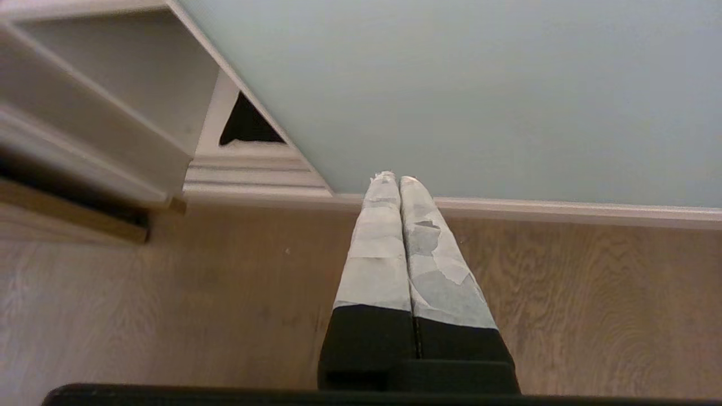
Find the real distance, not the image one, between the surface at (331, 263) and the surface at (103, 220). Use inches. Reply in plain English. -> In the real scene, the surface at (331, 263) and the surface at (103, 220) are separated by 21.1 inches, point to point.
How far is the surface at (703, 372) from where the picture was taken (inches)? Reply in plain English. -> Relative to the camera, the surface at (703, 372) sits at a depth of 25.4 inches.
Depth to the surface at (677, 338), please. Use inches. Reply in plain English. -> Along the camera's viewing axis, the surface at (677, 338) is 26.3 inches out.
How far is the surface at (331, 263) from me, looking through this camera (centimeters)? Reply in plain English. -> Looking through the camera, the surface at (331, 263) is about 84.3 centimeters away.
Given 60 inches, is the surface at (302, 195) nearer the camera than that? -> Yep.
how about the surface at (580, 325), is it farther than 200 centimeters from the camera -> Nope.
